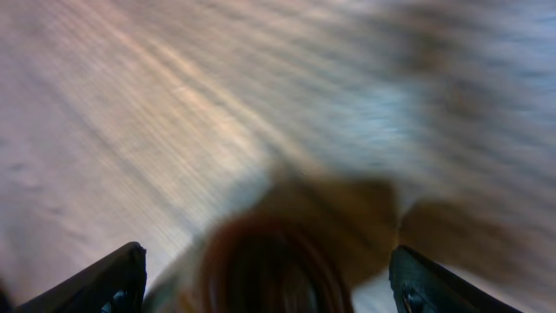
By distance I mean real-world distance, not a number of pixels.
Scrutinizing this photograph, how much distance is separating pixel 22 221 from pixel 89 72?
0.19m

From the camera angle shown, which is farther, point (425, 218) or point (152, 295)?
point (152, 295)

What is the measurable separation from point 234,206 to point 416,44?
100mm

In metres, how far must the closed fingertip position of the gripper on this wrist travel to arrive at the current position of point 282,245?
0.03

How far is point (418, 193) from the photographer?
97 millimetres

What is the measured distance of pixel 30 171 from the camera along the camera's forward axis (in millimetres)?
233

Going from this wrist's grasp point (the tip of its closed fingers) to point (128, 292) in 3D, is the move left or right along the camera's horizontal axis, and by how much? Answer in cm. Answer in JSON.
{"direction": "left", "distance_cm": 4.4}

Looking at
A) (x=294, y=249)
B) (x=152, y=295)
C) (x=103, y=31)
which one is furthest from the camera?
(x=152, y=295)

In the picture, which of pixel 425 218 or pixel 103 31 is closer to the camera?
pixel 425 218

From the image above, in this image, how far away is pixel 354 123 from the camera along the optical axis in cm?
10.3

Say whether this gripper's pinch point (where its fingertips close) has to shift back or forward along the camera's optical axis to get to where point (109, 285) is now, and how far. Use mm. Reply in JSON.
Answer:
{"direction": "back", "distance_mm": 20}

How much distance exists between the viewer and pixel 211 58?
4.96 inches

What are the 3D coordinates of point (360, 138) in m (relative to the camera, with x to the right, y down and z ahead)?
(0.031, -0.006, 0.103)

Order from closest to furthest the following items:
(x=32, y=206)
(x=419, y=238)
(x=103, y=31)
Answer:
(x=419, y=238) → (x=103, y=31) → (x=32, y=206)

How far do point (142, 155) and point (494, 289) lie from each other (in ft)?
0.56

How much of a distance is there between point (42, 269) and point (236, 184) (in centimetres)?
25.7

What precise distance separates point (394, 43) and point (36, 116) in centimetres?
24.8

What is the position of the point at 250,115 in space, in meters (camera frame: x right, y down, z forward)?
(-0.011, -0.017, 0.122)

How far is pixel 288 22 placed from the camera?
107mm

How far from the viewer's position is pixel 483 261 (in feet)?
0.30

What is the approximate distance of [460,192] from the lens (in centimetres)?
9.1

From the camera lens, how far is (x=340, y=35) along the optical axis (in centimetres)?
9.9

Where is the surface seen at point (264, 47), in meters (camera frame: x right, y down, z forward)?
(-0.004, -0.043, 0.113)

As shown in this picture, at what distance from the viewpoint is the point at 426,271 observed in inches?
2.87

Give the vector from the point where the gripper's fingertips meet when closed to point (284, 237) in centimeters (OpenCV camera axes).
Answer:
(0.4, 0.1, 2.8)

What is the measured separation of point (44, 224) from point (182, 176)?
18.3cm

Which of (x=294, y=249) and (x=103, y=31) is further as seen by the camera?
(x=103, y=31)
